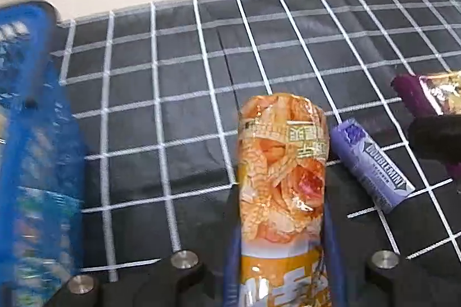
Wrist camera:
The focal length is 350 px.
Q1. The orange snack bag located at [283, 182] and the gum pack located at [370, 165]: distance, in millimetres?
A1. 167 millimetres.

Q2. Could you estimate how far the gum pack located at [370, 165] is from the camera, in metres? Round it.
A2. 0.25 metres.

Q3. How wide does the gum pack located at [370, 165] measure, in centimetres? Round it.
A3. 3 centimetres.

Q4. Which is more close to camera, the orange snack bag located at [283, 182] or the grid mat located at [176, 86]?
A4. The orange snack bag.

